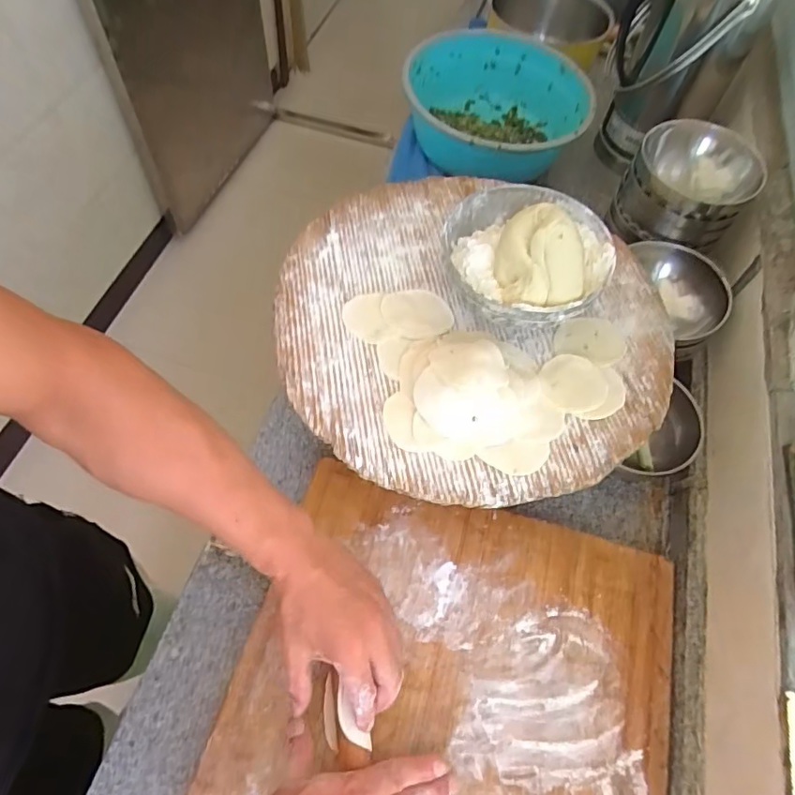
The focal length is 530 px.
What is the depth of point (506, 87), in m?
0.79
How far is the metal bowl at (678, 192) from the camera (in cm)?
66.6
